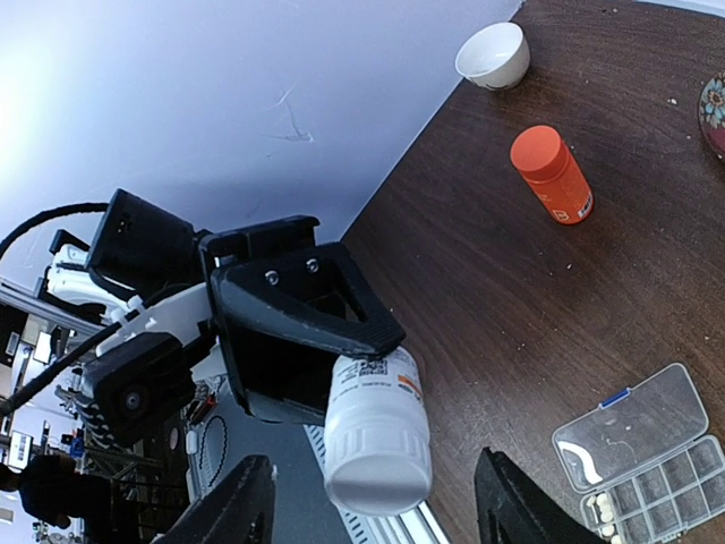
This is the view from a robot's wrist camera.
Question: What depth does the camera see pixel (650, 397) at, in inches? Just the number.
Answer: 10.0

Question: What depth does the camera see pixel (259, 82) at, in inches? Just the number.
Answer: 21.3

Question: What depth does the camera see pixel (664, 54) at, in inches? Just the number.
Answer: 12.9

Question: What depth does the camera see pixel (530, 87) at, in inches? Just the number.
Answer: 18.8

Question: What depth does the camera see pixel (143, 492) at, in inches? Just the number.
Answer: 92.1

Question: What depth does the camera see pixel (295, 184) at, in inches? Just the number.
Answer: 25.8

